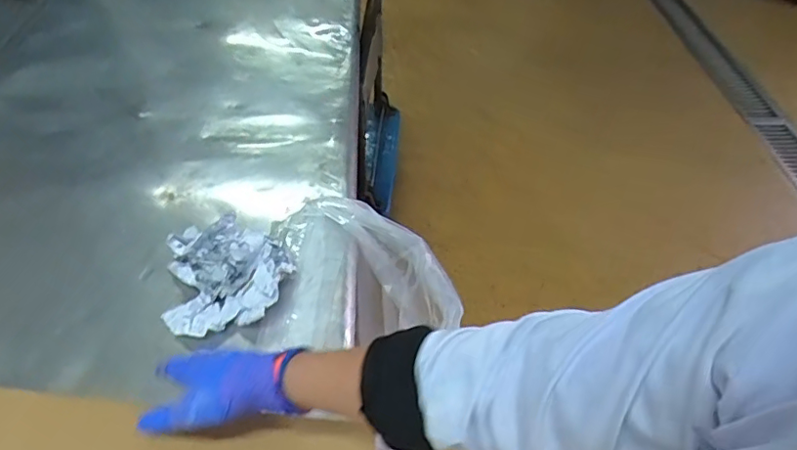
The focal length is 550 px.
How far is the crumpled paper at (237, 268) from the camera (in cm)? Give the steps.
Endpoints: (167, 268), (295, 268)
Physical size ≈ 16.7 cm
Size in the image = 295 − 167 = 128 px
Depth = focal length × physical size / size in the image = 550 × 16.7 / 128 = 71.8 cm
